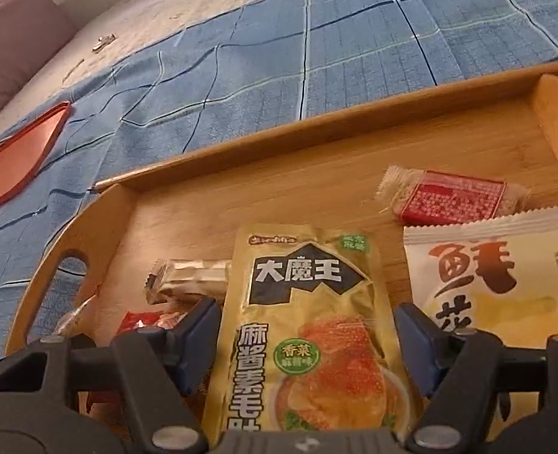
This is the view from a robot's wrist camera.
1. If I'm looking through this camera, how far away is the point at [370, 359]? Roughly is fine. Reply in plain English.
The point at [370, 359] has a depth from the camera of 5 inches.
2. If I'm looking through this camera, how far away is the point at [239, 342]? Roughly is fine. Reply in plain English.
The point at [239, 342] has a depth from the camera of 5 inches.
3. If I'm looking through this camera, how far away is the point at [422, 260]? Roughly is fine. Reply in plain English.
The point at [422, 260] has a depth from the camera of 7 inches.
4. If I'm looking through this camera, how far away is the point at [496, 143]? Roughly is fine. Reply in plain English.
The point at [496, 143] has a depth from the camera of 9 inches.
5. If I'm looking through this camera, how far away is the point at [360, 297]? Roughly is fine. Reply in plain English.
The point at [360, 297] has a depth from the camera of 6 inches.
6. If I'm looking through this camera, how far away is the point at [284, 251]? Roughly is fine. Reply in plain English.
The point at [284, 251] has a depth from the camera of 6 inches.
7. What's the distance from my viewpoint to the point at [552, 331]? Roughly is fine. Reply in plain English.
The depth at the point at [552, 331] is 5 inches.
